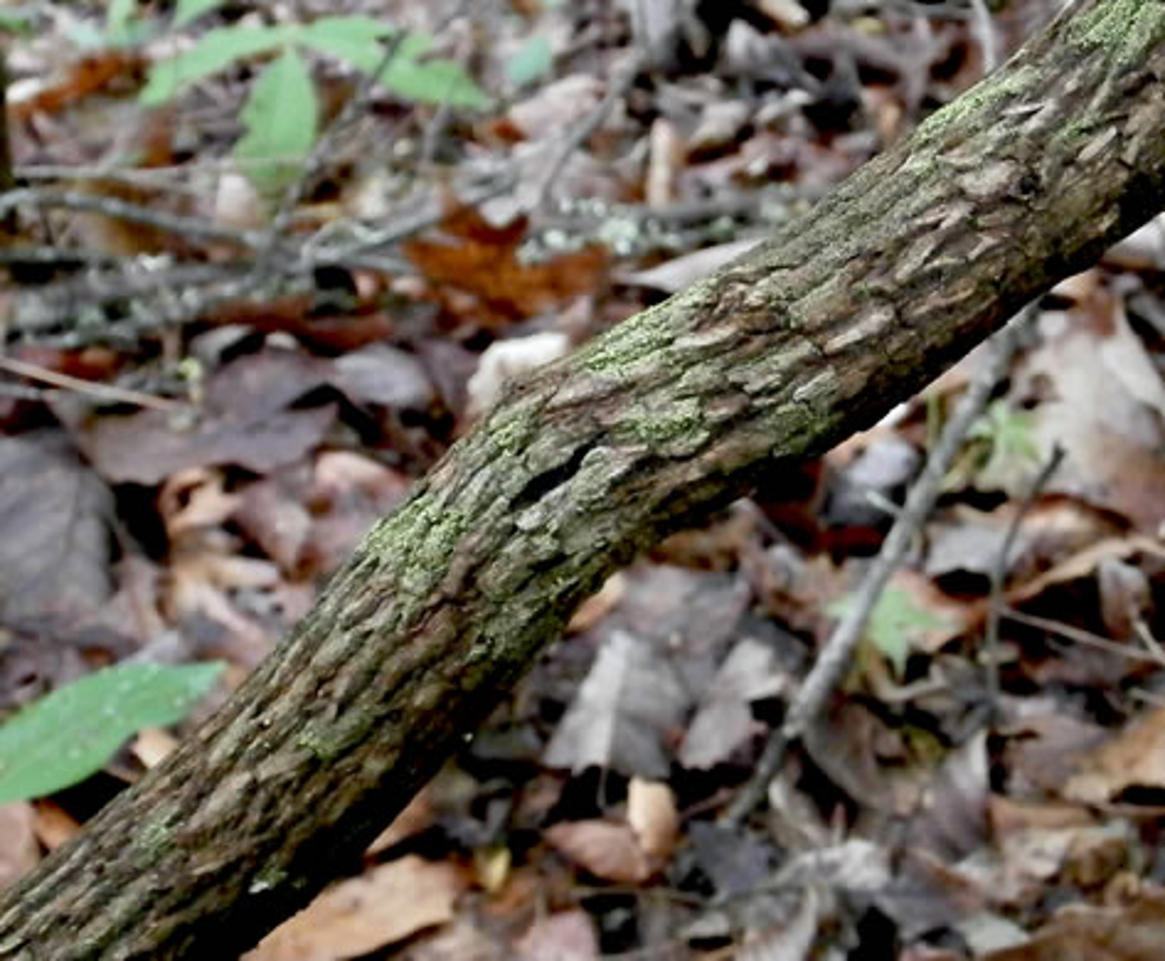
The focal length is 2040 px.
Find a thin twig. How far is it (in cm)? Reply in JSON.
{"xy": [880, 570], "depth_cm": 66.8}
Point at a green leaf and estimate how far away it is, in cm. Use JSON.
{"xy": [210, 57], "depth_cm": 86.5}
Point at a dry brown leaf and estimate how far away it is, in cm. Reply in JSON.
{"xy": [220, 425], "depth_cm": 78.0}
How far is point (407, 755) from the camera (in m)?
0.48
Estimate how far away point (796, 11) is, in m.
1.10
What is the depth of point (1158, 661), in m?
0.68
